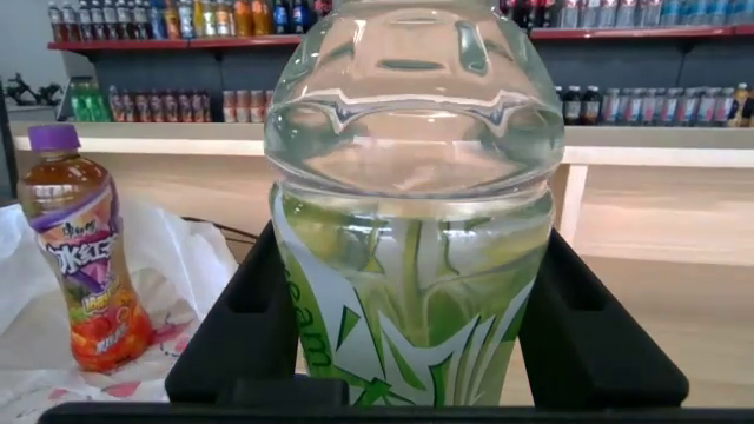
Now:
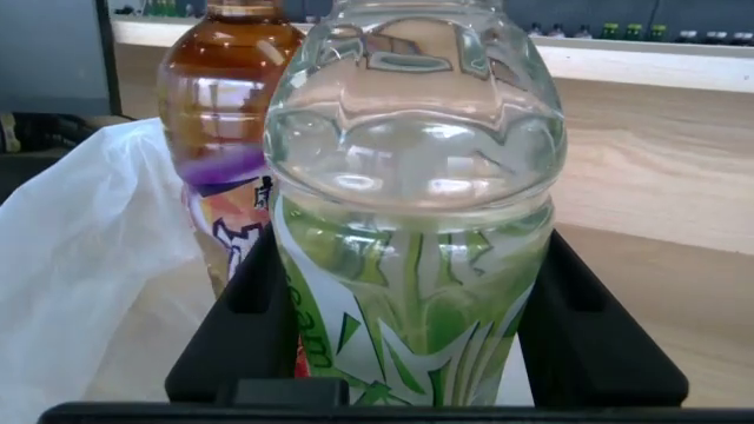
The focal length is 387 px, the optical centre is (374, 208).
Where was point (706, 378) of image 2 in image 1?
hidden
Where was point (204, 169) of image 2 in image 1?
[35, 221]
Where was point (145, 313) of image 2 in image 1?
[29, 316]
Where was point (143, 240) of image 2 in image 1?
[27, 271]
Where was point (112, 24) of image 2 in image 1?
[18, 138]
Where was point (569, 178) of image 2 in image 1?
hidden
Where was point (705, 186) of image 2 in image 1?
hidden
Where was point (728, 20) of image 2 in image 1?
[566, 77]
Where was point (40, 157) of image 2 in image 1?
out of view
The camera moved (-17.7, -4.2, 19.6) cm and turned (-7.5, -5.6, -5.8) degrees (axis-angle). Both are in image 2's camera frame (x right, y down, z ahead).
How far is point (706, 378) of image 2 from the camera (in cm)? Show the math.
Same point in image 1: hidden, so can't triangulate
Estimated depth ≈ 24.6 cm
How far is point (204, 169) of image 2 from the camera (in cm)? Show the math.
Same point in image 1: (35, 221)
Lens distortion: small
Corrected for the turn = (35, 221) rotated by (7.5, 5.6, 5.8) degrees = (97, 141)
Parallax in x = 97 - 204 = -107 px
Pixels from centre = 97 - 374 = -277 px
Depth = (focal length * move right - pixels from centre * move ahead) / parallax = (387 * (-17.7) - (-277) * 19.6) / (-107) = (-6849.9 - (-5429.2)) / (-107) = -1420.7 / (-107) = 13.3 cm
